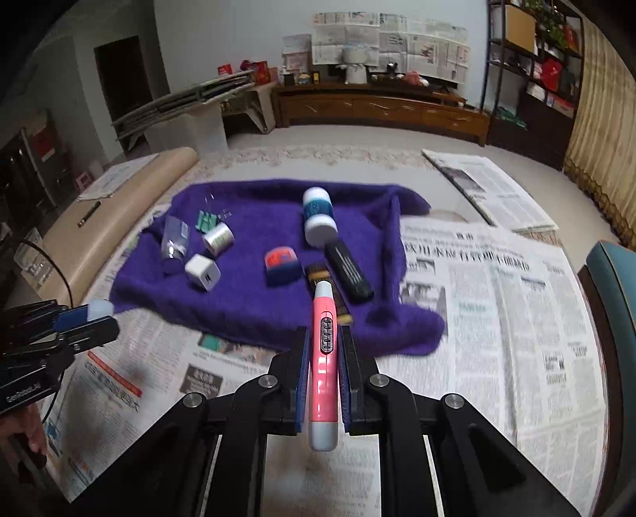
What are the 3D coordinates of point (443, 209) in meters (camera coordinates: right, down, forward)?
(0.180, -0.092, 0.325)

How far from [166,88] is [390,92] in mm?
2617

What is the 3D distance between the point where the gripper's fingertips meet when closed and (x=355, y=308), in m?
0.101

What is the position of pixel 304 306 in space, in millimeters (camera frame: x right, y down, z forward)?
(-17, 33, 231)

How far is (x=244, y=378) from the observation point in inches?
7.55

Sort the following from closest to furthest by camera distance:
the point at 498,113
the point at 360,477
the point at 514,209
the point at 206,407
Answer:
the point at 206,407
the point at 360,477
the point at 514,209
the point at 498,113

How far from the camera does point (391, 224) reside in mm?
259

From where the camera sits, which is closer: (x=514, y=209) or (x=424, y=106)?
(x=514, y=209)

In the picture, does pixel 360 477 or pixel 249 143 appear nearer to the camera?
pixel 360 477

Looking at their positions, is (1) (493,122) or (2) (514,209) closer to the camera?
(2) (514,209)

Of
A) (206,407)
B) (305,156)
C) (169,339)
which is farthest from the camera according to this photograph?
(305,156)

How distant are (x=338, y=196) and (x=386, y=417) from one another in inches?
11.54

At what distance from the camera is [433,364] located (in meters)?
0.188

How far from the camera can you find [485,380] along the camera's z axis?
0.170m

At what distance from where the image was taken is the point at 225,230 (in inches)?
10.86

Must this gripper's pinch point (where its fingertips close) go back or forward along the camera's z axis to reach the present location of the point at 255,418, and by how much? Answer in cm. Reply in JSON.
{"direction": "back", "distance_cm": 6.8}

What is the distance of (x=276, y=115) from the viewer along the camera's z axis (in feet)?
5.863

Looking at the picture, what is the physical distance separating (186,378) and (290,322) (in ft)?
0.397

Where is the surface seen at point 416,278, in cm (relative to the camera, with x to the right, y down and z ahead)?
(10.1, 0.7, 24.9)

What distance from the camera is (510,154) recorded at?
1.528 metres

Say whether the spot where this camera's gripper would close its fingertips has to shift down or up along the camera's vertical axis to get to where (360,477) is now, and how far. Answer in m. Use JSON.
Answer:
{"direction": "down", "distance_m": 0.118}

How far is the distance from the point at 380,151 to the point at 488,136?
1948 mm

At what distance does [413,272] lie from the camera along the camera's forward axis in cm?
25.5

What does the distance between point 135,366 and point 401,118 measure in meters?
2.128

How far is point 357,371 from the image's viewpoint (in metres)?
0.084

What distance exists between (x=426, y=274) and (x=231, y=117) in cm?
236.0

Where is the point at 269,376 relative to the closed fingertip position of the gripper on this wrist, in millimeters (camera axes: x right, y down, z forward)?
(-20, 1, -48)
